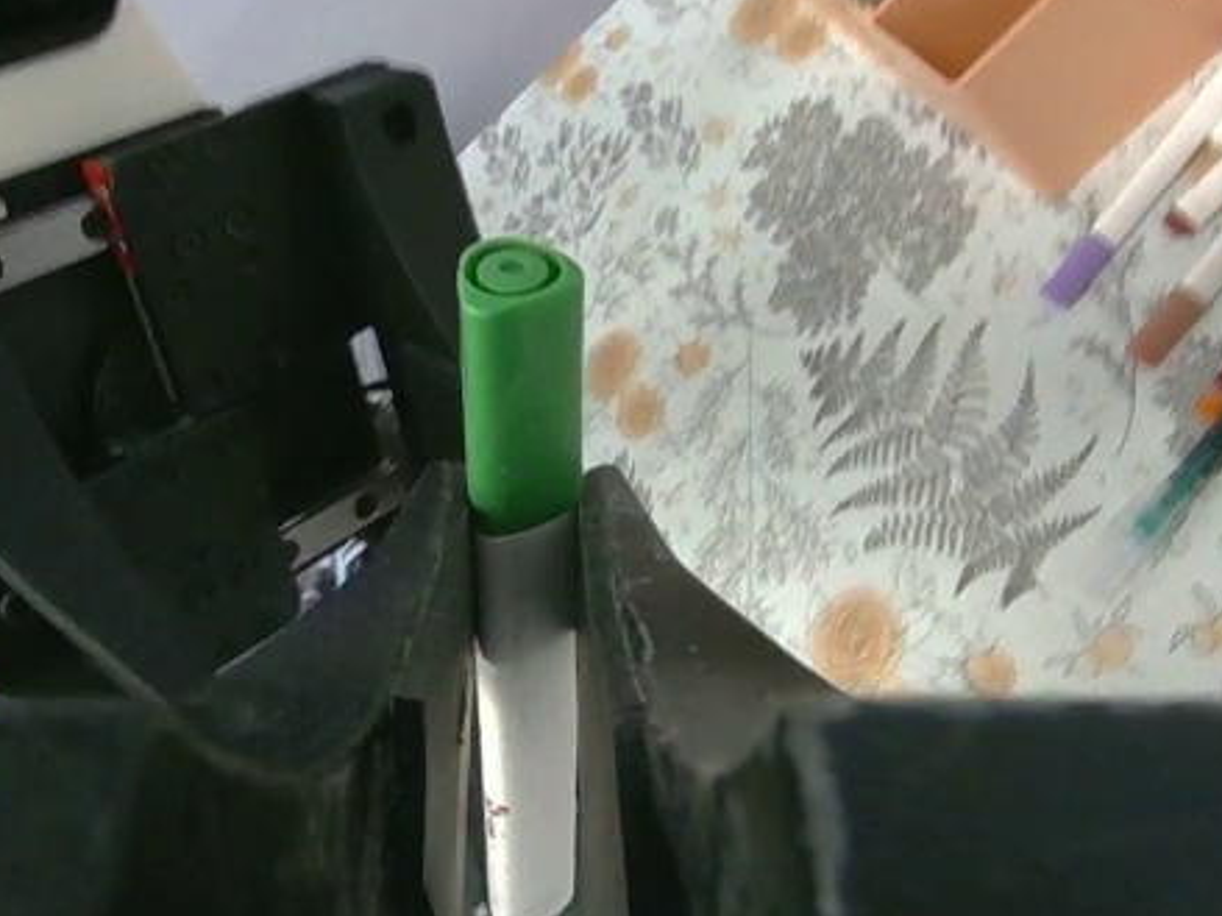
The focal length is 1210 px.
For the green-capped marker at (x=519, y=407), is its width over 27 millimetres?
Nope
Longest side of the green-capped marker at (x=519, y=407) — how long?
Around 31 millimetres
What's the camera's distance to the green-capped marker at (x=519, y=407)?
Around 120 millimetres
